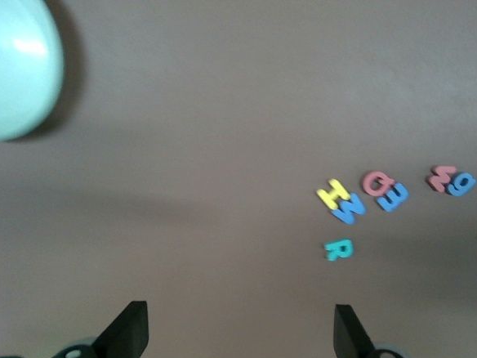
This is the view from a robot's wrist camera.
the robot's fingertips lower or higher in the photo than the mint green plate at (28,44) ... lower
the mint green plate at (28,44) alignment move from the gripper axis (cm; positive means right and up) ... [-25.0, 21.9]
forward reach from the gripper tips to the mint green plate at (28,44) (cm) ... 20.7
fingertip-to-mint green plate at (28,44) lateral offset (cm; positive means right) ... -25.0
